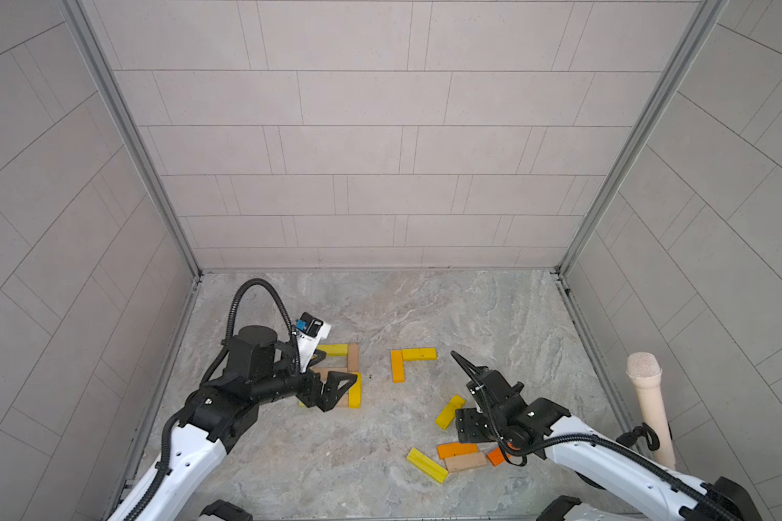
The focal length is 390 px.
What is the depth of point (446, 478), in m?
0.832
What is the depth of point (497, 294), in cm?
117.1
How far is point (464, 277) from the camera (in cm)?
122.1
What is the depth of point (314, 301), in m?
1.150
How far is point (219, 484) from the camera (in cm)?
82.7
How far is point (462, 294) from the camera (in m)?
1.171
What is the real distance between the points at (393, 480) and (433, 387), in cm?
24.6
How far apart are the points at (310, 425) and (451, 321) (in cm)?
48.3
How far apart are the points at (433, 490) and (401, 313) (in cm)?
47.9
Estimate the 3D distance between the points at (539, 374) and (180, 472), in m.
0.856
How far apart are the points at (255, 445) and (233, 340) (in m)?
0.439
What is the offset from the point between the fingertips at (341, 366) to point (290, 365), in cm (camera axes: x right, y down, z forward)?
-7.8, -1.6, -8.6
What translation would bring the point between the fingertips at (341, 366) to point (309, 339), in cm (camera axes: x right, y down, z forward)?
-4.6, -5.9, -9.6
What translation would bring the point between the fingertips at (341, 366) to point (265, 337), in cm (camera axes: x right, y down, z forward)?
-10.1, -6.9, -16.0
